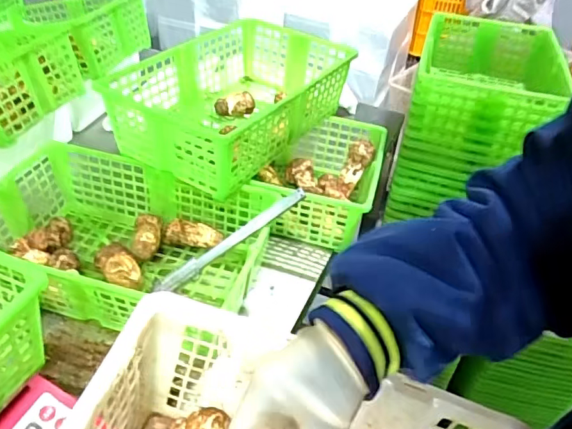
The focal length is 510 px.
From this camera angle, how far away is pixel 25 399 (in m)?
0.449

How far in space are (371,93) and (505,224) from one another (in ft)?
4.534

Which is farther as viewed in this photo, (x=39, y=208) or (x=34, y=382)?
(x=39, y=208)

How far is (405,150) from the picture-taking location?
77.6 centimetres

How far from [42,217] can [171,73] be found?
265 millimetres

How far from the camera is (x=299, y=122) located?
2.445 feet

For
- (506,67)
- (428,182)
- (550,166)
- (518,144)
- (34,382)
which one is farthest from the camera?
(506,67)

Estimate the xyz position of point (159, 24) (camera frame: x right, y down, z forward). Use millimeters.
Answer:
(-418, -627, 1688)

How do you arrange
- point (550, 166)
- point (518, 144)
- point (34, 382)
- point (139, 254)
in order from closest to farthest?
1. point (550, 166)
2. point (34, 382)
3. point (139, 254)
4. point (518, 144)

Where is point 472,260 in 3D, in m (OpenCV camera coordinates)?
(0.124, 0.031, 0.341)

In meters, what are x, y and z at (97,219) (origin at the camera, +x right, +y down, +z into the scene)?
(-0.267, 0.008, 0.725)

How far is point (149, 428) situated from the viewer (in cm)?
50.4

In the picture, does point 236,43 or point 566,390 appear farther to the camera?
point 566,390

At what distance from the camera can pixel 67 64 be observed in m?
0.752

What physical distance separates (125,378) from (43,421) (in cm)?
11.0

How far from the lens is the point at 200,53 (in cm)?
74.6

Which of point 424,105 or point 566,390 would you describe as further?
point 566,390

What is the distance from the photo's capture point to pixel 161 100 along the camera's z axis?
2.348ft

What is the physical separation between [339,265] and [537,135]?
0.551 feet

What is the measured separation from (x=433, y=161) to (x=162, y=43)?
4.203ft

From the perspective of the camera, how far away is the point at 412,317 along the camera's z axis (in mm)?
323

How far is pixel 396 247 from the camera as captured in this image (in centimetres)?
35.5

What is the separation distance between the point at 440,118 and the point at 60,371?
0.582 meters
